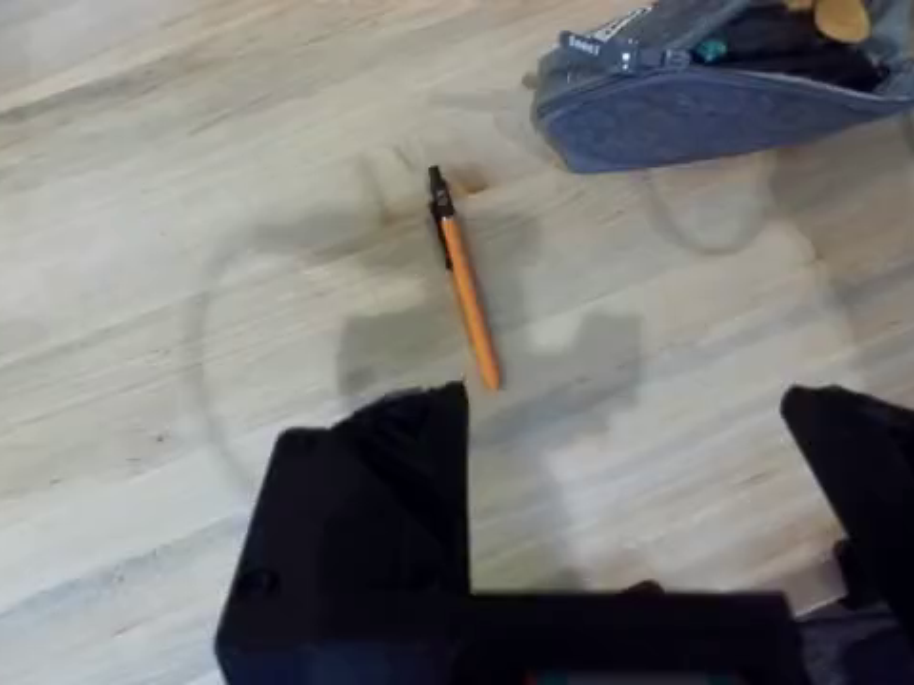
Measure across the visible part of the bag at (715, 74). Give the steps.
True size: about 24.1 cm
Edge pixels: (531, 103), (908, 45)
Size in pixels = sqrt((908 - 531)^2 + (103 - 45)^2) = 381 px
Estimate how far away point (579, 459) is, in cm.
46.6
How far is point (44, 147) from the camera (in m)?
0.409
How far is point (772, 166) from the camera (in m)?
0.464
